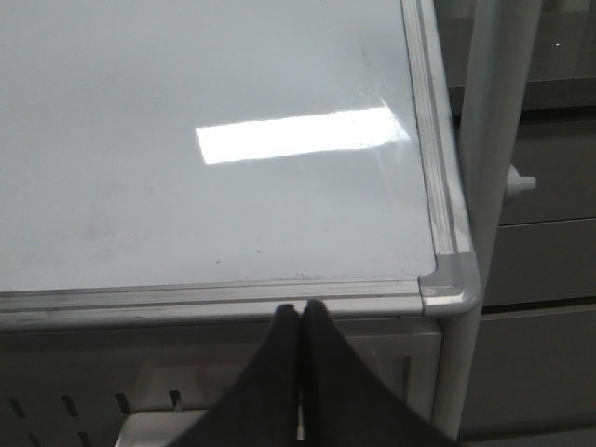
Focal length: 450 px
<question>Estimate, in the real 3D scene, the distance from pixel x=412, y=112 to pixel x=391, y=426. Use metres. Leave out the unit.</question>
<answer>0.236</answer>
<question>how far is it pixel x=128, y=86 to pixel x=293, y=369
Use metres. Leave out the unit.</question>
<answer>0.247</answer>
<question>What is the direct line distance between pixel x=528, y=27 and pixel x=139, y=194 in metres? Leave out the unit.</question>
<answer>0.213</answer>
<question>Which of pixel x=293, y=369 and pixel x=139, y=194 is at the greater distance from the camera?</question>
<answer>pixel x=139, y=194</answer>
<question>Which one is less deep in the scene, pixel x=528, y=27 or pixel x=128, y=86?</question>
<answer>pixel x=528, y=27</answer>
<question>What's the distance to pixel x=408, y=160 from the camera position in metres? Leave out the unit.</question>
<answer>0.265</answer>
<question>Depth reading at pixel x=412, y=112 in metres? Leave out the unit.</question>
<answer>0.275</answer>
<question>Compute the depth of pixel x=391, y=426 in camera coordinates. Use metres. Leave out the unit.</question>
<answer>0.064</answer>
